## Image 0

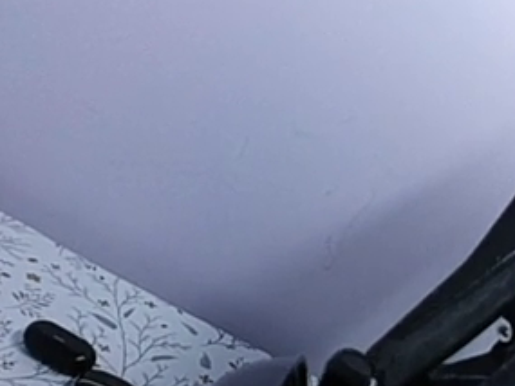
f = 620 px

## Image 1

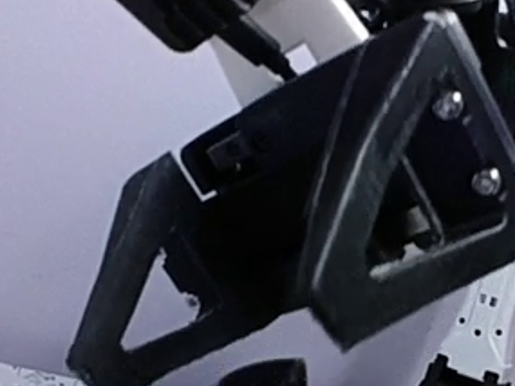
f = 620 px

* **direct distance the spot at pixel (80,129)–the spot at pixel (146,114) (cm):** 9
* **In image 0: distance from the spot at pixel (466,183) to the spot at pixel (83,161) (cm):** 46
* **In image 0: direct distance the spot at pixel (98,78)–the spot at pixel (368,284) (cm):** 41
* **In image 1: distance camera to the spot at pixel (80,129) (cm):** 73
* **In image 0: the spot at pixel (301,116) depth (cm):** 69
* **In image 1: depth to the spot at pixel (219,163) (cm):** 22
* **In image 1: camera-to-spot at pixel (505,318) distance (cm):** 47
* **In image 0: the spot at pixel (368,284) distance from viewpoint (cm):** 69
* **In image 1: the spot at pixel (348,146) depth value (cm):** 12
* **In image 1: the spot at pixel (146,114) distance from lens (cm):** 72
